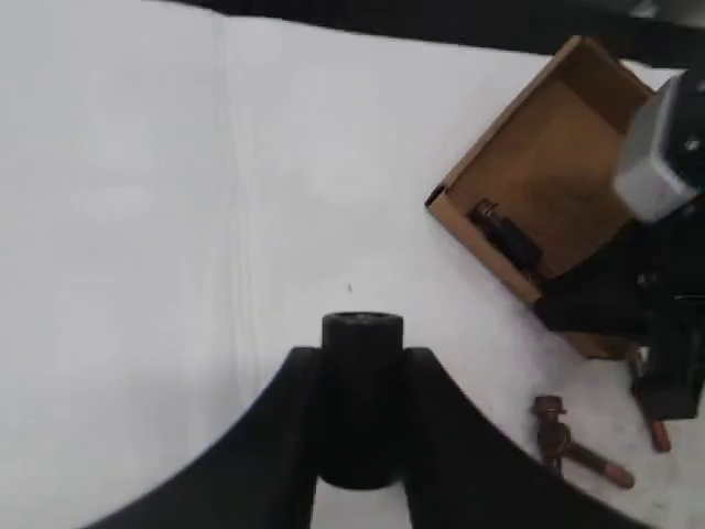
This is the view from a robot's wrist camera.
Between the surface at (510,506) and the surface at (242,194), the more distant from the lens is the surface at (242,194).
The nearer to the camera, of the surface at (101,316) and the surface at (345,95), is the surface at (101,316).
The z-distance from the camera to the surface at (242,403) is 28.6 centimeters.
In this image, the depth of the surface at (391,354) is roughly 11.2 centimeters.
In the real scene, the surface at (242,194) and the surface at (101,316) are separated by 10.6 centimeters, point to point.
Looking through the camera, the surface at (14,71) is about 32.0 centimeters away.
